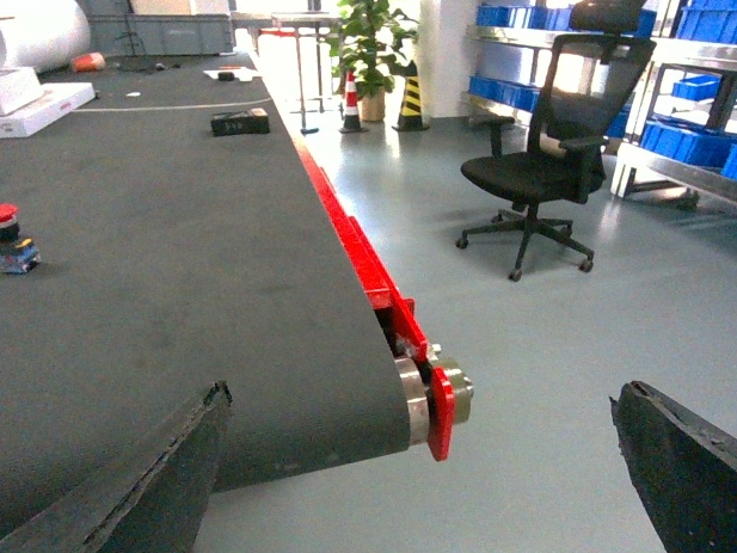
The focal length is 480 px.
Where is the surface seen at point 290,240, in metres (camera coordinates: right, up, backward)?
(-0.110, 0.050, -0.680)

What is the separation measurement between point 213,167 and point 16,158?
0.434 meters

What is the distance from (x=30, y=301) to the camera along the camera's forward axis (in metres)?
0.535

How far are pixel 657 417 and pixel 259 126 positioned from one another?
1214 millimetres

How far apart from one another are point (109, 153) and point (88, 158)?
4.3 centimetres

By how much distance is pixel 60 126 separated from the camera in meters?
1.277

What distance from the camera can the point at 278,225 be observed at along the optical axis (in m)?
0.728

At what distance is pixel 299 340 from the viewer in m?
0.476

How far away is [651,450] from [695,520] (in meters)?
0.012

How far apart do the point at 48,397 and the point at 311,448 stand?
229 millimetres

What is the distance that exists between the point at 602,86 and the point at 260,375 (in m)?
2.172

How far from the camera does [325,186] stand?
2.889 ft

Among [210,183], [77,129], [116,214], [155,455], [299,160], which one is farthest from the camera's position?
[77,129]

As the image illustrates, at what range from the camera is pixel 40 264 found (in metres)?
0.608

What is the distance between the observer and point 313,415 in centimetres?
40.8

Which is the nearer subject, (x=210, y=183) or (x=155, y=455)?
(x=155, y=455)

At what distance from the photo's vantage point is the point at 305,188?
34.31 inches

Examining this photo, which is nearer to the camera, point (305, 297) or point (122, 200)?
point (305, 297)

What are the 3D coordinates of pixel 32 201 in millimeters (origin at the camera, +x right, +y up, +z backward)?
(-565, 127, -816)

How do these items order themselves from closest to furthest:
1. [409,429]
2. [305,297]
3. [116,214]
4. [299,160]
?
[409,429]
[305,297]
[116,214]
[299,160]

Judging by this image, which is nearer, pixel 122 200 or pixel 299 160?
pixel 122 200

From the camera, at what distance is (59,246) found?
65.5cm

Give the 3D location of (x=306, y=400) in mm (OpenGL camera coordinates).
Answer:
(-54, -108, -414)
